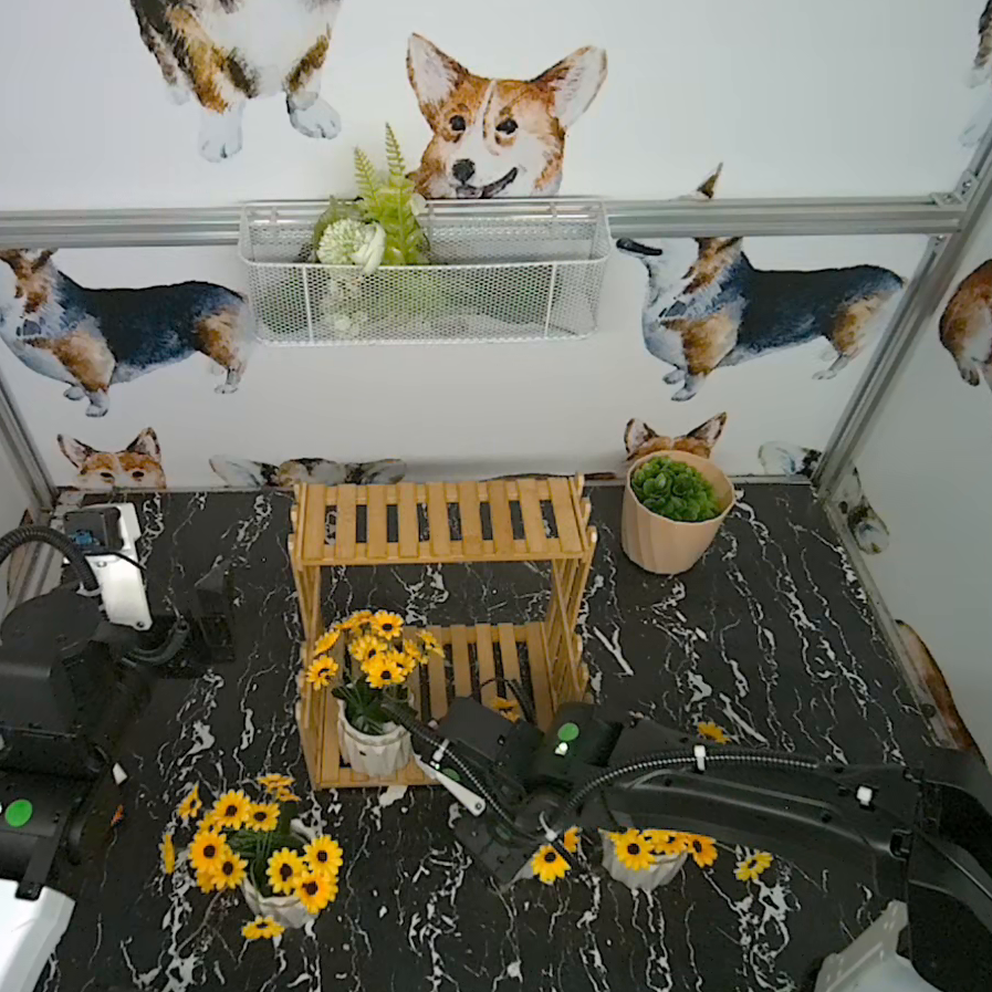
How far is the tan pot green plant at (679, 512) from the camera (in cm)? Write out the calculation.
Edge pixels: (679, 450), (679, 573)
Real span ~ 16.7 cm
Apparent span = 573 - 450 = 123 px
Focal length ~ 830 px
Distance from the camera = focal length * real span / apparent span = 830 * 16.7 / 123 = 112.7 cm
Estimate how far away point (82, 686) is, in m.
0.496
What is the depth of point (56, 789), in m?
0.489
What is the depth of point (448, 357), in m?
1.119
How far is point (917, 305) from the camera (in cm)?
102.8
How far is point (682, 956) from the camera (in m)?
0.825
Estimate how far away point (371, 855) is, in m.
0.892
